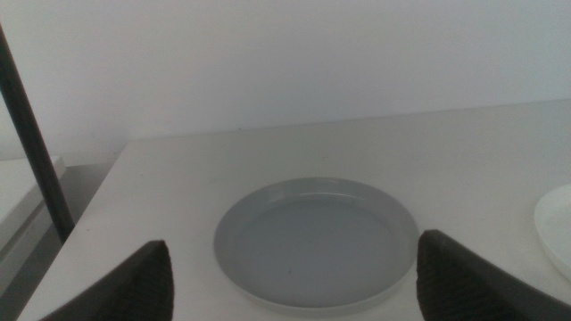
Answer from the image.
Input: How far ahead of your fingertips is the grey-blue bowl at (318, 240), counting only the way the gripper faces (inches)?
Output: 9.1
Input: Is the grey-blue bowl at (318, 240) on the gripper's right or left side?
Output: right
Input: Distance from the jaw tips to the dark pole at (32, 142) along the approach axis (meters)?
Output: 0.279
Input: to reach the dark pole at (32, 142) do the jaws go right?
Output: No.
